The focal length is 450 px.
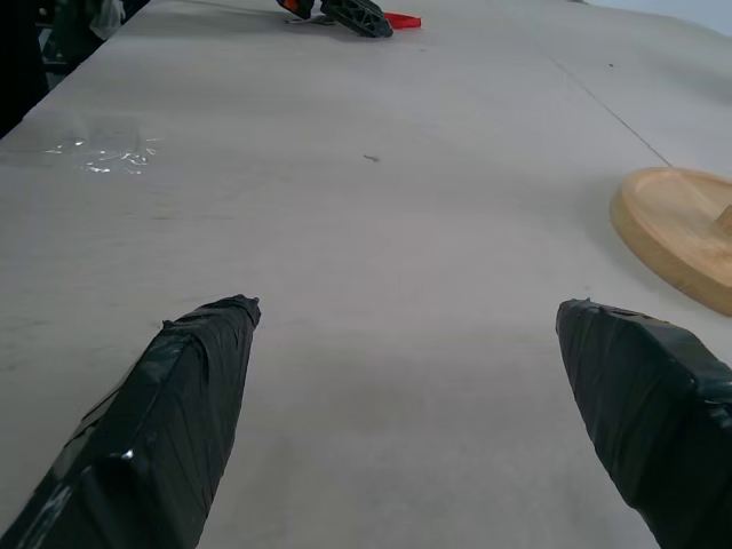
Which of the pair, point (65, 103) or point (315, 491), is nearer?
point (315, 491)

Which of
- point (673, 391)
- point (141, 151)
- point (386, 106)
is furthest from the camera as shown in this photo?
point (386, 106)

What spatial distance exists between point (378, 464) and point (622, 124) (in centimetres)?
33.5

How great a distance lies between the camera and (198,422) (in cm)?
6.8

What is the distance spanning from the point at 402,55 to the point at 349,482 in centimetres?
35.8

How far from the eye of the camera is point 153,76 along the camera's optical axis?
285 millimetres

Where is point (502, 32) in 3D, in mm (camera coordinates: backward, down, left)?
(-488, -263, -155)

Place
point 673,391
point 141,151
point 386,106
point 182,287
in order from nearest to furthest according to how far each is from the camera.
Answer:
point 673,391 < point 182,287 < point 141,151 < point 386,106

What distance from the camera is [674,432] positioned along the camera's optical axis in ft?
0.21

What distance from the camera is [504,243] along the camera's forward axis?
0.684 ft

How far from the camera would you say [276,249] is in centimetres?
18.2

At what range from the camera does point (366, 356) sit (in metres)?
0.15

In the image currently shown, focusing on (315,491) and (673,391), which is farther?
(315,491)

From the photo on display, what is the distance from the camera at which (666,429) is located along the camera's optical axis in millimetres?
65

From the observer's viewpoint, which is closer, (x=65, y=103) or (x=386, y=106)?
(x=65, y=103)

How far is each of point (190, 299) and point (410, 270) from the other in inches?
3.32

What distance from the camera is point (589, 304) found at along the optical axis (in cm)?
9.1

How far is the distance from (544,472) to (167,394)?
110 millimetres

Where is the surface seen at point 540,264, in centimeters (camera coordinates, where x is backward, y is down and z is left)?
(-20.1, -0.4, -8.0)

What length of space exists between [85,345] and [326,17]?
39.0 centimetres

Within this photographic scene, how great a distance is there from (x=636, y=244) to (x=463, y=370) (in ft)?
0.43

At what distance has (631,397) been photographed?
0.238ft

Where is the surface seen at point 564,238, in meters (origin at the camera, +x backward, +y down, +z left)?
(-0.219, -0.017, -0.099)
